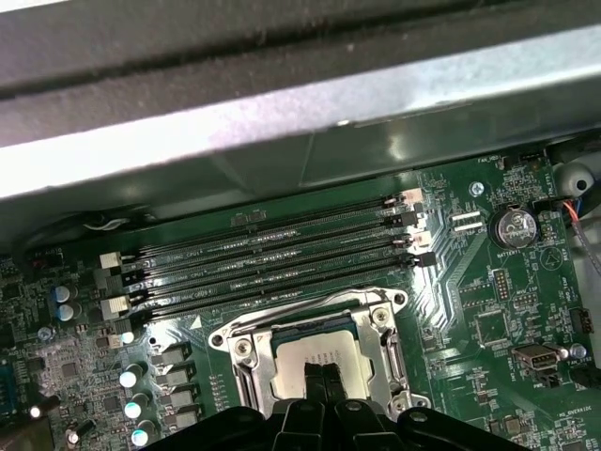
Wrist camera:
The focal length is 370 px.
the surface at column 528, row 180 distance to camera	19.5 centimeters
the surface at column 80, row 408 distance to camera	18.1 centimeters
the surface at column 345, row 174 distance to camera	17.2 centimeters
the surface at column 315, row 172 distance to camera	15.1 centimeters
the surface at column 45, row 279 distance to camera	18.4 centimeters
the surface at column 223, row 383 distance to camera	18.6 centimeters
